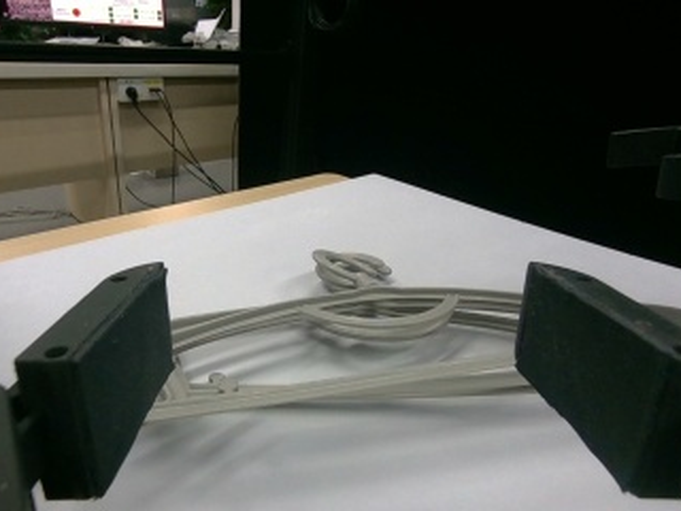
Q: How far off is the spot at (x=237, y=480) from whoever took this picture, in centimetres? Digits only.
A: 22.9
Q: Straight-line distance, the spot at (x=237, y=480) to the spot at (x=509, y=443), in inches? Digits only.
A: 6.2
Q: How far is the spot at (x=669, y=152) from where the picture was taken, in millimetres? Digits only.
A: 322
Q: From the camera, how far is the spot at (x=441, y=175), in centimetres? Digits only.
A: 117.7
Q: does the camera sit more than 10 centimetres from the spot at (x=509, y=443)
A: Yes
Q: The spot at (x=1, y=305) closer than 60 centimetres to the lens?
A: Yes
